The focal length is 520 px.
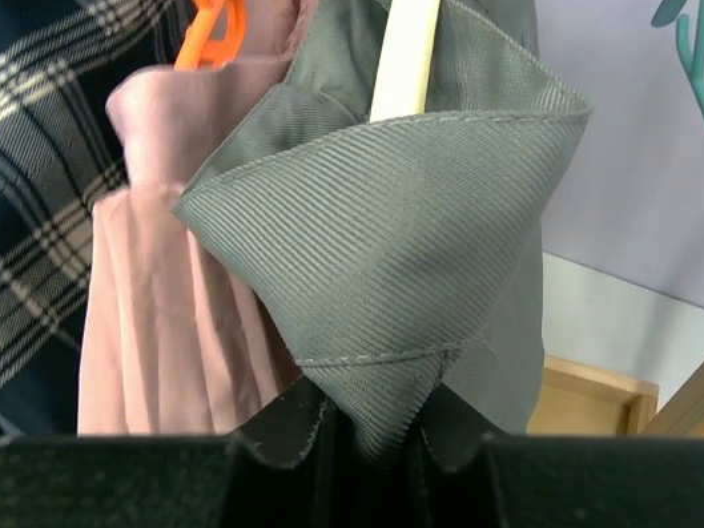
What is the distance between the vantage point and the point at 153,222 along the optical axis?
0.610ft

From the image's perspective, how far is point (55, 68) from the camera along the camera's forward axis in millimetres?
228

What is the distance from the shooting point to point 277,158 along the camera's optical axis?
84 millimetres

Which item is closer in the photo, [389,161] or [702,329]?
[389,161]

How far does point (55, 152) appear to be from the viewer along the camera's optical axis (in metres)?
0.229

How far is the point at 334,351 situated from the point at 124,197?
0.136 m

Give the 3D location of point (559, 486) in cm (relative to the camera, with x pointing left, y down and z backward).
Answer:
(-1.3, 1.4, -3.2)

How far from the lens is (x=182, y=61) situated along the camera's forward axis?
0.705 ft

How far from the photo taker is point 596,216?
1.944 ft

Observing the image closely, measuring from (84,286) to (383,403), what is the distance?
0.208 m

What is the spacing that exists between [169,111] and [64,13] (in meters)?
0.088

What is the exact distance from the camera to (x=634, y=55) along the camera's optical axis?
0.425m

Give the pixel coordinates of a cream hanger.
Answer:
(409, 35)

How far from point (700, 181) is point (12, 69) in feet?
1.773

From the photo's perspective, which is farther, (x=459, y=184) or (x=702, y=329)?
(x=702, y=329)

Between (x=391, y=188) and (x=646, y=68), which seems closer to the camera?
(x=391, y=188)

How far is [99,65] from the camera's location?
0.246 m

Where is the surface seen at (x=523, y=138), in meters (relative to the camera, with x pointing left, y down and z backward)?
(-0.027, -0.019, -0.080)
